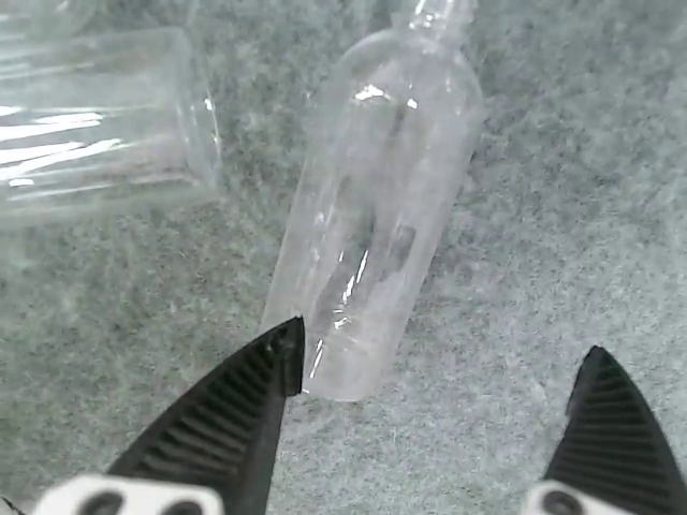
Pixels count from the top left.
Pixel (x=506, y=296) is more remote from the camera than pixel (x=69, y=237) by 0.025 m.
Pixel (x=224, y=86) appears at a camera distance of 0.141 m.
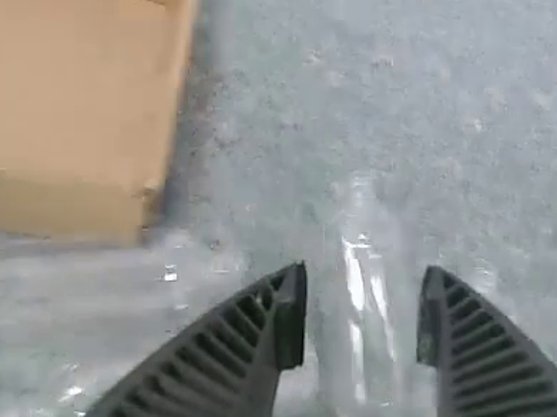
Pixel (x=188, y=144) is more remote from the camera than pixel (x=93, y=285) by 0.053 m.
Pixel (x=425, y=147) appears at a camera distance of 0.380 m.
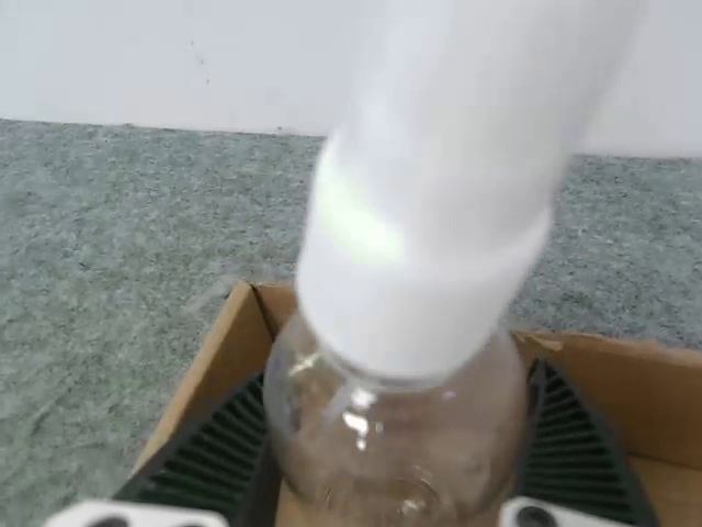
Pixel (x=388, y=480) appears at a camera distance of 0.090 m.
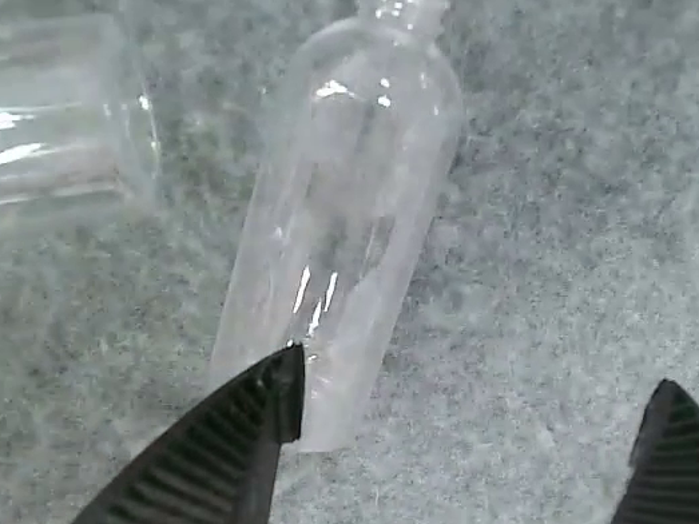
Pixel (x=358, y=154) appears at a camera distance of 0.162 m.
